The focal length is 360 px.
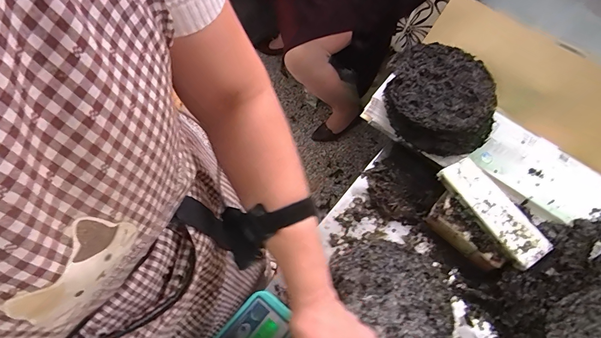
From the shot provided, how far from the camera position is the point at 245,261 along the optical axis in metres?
0.41

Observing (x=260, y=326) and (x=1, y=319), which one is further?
(x=260, y=326)

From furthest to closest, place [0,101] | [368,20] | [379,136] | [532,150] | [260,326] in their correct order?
[379,136] > [368,20] > [532,150] > [260,326] > [0,101]

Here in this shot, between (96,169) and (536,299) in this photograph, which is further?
(536,299)

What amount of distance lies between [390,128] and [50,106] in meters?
0.62

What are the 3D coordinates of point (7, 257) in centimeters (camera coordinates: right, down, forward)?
(-12.5, 3.8, 15.4)

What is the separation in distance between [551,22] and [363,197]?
31.57 inches

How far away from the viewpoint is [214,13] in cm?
26.8

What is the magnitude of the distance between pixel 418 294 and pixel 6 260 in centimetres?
53.8

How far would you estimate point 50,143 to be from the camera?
0.539 feet

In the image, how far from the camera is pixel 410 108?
26.07 inches

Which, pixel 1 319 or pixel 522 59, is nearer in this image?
pixel 1 319

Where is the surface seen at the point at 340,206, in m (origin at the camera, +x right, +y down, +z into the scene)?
(0.076, 0.073, 0.694)

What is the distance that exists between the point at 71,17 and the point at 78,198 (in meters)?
0.08

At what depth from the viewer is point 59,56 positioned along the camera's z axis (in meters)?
0.15

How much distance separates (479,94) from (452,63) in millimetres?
81

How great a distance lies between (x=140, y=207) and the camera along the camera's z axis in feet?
0.71

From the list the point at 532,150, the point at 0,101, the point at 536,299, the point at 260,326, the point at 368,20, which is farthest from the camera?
the point at 368,20

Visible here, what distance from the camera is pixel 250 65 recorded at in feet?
1.08

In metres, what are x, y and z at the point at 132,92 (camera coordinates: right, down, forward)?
(-0.089, -0.041, 0.192)

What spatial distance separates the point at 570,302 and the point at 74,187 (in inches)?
28.24

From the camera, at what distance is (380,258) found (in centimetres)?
57.5

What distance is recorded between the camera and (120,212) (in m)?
0.20
